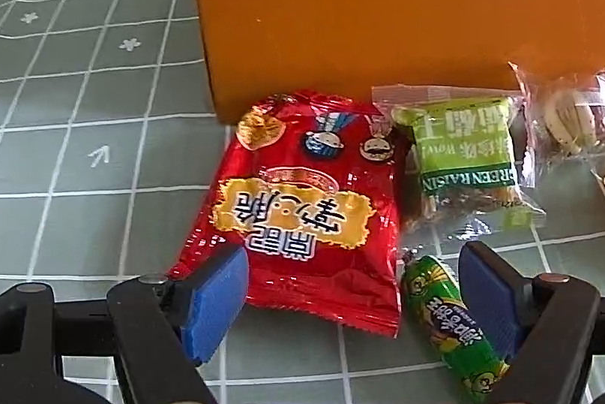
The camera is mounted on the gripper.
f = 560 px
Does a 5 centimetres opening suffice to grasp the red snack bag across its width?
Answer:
No.
